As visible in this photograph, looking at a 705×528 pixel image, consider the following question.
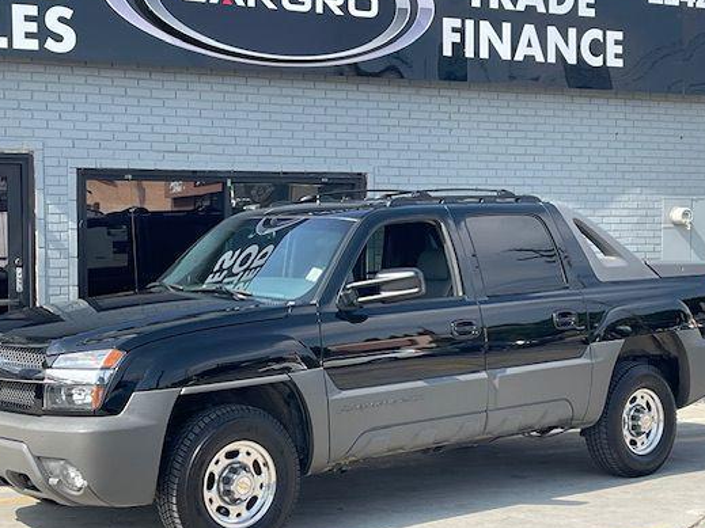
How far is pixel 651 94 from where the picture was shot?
12.1 metres

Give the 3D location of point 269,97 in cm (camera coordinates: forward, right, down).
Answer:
(1021, -76, -152)

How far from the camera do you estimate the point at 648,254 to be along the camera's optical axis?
1223 cm

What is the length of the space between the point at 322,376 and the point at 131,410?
117cm

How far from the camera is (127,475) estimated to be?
5.62 metres

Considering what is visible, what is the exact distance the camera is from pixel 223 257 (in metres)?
7.27

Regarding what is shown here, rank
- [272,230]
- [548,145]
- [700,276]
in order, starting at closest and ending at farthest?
[272,230] → [700,276] → [548,145]

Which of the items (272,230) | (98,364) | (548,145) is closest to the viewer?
(98,364)

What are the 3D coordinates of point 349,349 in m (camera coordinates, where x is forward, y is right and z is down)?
(6.44, -0.02, 0.49)

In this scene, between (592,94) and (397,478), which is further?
(592,94)

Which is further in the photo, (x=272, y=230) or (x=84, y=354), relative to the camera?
(x=272, y=230)

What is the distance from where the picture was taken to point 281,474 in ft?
20.1

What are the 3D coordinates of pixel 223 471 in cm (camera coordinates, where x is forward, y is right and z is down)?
(595, -69, 110)

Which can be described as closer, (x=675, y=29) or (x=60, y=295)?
(x=60, y=295)

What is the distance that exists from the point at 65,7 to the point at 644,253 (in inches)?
260

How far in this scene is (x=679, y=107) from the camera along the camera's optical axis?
12.3m

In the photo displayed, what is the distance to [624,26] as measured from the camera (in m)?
11.7

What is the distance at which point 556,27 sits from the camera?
11336 mm

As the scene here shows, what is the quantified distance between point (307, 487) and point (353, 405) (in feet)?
5.27

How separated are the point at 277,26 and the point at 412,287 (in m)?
4.28

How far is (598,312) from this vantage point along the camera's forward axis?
768 centimetres

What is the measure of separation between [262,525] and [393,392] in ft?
3.67

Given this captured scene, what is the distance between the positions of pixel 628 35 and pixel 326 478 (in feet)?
20.1
